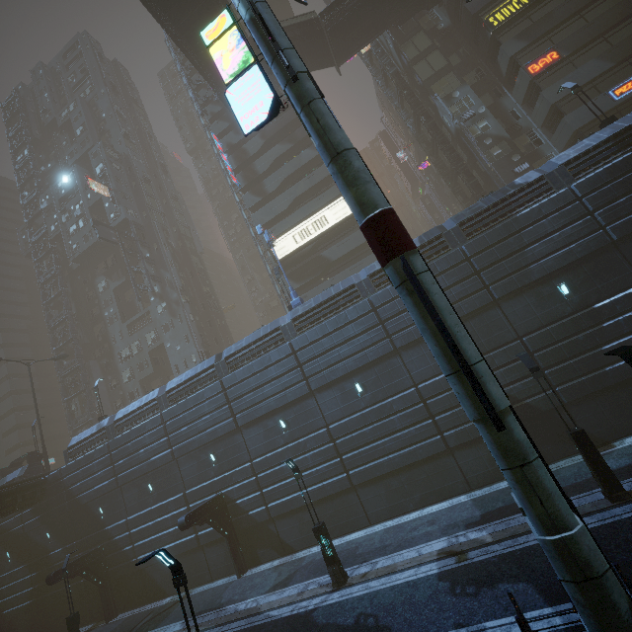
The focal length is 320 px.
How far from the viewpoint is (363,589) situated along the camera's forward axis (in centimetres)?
1279

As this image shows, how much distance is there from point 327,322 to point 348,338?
67.6 inches

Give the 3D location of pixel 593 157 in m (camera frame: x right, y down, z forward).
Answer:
(14.98, -8.54, 17.03)

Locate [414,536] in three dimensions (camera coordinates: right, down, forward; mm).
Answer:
(4642, 10427, 14930)

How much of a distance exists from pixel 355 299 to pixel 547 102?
24.5 m

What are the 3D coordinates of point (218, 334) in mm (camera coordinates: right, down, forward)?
(-14717, 2764, 47812)

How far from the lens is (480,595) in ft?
32.0

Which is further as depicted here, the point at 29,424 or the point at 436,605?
the point at 29,424

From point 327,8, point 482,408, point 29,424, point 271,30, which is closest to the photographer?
point 482,408

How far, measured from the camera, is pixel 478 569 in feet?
35.8

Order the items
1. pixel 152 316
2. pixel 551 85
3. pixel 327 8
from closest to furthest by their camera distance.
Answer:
1. pixel 551 85
2. pixel 327 8
3. pixel 152 316

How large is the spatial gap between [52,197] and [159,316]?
2894 centimetres

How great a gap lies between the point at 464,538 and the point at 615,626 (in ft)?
31.2

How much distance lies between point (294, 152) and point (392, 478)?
3566cm

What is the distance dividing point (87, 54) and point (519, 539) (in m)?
87.5

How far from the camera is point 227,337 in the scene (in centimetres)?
4984

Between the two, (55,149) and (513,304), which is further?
(55,149)

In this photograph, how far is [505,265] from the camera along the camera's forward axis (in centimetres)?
1727

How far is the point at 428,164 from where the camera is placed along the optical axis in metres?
44.1

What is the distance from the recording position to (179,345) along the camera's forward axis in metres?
42.2

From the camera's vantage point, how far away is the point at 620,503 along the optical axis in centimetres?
1084

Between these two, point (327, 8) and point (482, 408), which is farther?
point (327, 8)

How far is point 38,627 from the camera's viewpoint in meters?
26.1
